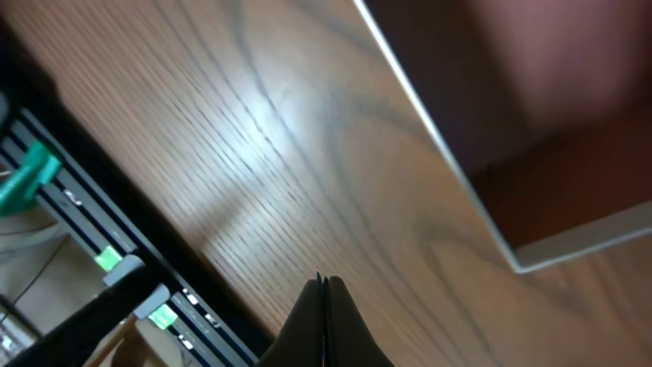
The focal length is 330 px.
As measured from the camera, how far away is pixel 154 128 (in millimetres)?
229

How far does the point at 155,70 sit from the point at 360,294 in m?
0.204

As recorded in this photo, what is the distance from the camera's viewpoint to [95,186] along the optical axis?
243mm

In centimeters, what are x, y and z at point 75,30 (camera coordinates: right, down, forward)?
(-16.5, -10.1, 21.8)

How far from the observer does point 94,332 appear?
0.211 meters

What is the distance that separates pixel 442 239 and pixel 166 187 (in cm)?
19.6

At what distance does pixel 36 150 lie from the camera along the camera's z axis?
0.235 meters

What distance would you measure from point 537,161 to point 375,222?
0.096 meters

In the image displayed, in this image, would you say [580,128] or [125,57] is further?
[125,57]

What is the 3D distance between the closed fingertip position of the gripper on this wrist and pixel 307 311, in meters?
0.023

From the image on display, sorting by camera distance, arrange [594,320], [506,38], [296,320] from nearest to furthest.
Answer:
[296,320]
[506,38]
[594,320]

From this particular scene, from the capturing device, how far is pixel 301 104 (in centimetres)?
19.9

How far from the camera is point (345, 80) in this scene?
0.617 feet

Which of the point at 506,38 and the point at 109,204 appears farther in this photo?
the point at 109,204

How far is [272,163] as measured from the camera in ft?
0.709

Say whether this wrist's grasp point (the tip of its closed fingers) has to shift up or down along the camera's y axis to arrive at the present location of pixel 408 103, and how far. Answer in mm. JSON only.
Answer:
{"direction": "up", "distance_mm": 79}

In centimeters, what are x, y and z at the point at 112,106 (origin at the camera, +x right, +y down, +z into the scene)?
(-14.8, -5.3, 23.1)

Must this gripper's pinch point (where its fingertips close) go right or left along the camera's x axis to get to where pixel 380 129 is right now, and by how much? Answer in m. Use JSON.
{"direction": "right", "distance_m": 0.034}

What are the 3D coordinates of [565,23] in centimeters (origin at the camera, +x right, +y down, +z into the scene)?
(11.5, -7.5, 15.5)

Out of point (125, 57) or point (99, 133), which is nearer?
point (125, 57)

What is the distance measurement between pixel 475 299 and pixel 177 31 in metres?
0.254

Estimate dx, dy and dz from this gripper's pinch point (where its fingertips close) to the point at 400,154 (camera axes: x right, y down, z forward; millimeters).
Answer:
(46, -51, 100)

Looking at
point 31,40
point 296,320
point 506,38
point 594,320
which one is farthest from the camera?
point 31,40

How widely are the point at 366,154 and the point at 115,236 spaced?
204 mm

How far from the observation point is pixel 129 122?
232mm

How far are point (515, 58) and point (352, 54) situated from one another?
83 millimetres

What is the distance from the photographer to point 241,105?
208 mm
